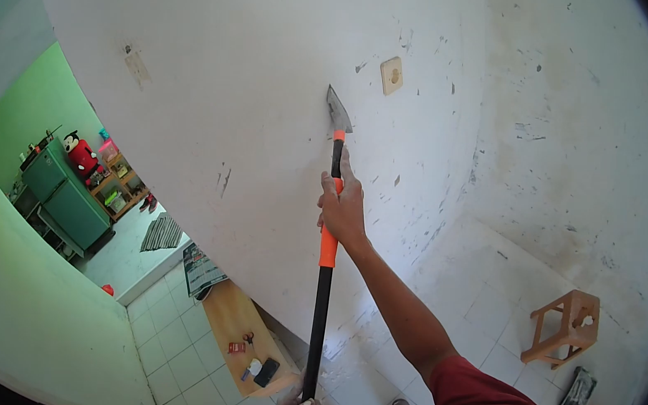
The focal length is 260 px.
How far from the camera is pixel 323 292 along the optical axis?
0.393m

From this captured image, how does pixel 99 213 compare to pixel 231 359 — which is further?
pixel 99 213

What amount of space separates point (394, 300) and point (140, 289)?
2450mm

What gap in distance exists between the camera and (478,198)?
1.644 meters

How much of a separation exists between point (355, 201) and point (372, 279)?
0.125 meters

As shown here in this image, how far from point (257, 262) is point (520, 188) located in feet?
5.310

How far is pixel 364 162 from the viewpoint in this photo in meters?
0.629

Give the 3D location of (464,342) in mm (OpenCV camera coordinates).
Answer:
(897, 859, 1232)

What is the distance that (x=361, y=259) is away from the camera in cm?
38.2

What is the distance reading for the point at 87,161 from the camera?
195.1 cm

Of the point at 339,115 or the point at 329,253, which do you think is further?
the point at 339,115

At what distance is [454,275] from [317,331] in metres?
1.501

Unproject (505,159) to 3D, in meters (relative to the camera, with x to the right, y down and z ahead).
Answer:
(1.140, -0.267, 1.278)

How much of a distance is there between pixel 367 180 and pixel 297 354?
1.209 metres

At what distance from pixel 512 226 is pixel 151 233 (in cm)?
318.9

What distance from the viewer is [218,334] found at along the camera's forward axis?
1170 millimetres

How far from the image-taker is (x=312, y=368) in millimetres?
350

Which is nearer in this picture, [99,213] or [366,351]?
[366,351]

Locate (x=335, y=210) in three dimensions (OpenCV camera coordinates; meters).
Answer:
(0.018, 0.012, 0.386)

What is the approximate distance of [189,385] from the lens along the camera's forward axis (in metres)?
1.257

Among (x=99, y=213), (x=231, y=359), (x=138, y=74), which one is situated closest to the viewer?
(x=138, y=74)

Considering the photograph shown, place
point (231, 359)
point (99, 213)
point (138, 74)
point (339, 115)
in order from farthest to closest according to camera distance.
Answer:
point (99, 213) > point (231, 359) > point (339, 115) > point (138, 74)

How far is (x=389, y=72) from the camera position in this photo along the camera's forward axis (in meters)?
0.525
